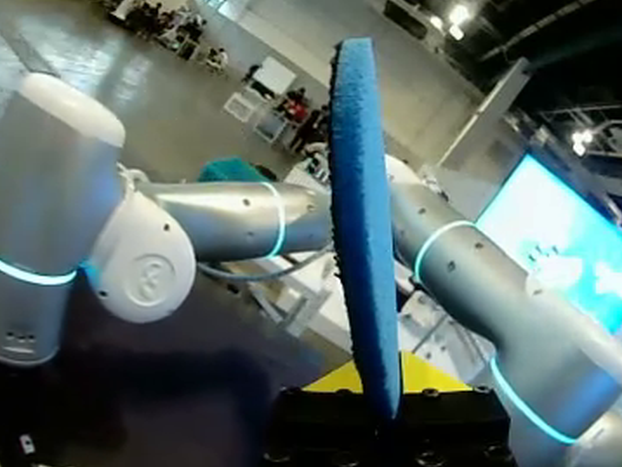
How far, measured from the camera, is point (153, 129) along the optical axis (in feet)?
13.176

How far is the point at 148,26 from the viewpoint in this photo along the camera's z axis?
674.9cm

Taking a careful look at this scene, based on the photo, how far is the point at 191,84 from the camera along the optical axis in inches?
260.17

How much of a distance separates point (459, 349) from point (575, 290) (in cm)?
249.4

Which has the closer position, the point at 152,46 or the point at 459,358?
the point at 459,358

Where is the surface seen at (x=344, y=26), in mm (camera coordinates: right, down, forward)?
(609, -4896, 7758)

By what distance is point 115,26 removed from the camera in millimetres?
6345

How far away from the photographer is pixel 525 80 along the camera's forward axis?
6191 millimetres

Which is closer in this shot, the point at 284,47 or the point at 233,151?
the point at 233,151

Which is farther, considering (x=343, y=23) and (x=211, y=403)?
(x=343, y=23)

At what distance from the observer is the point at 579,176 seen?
678.3 cm

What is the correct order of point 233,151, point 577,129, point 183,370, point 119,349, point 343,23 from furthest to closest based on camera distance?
1. point 343,23
2. point 577,129
3. point 233,151
4. point 183,370
5. point 119,349

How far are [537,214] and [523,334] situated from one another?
5.369 ft

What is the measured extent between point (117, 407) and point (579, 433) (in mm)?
631

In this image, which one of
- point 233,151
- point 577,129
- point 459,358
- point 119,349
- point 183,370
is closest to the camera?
point 119,349

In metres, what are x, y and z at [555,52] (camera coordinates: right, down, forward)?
(4.268, -3.308, 4.970)

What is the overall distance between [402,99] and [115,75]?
19.830ft

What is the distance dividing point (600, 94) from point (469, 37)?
127.47 inches

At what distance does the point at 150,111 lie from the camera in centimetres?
436.0

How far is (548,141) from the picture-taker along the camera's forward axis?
7.012 meters

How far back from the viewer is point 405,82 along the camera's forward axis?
7.706 meters

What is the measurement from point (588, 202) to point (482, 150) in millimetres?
6069

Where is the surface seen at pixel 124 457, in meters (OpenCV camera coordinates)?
(-0.303, 0.333, 0.429)
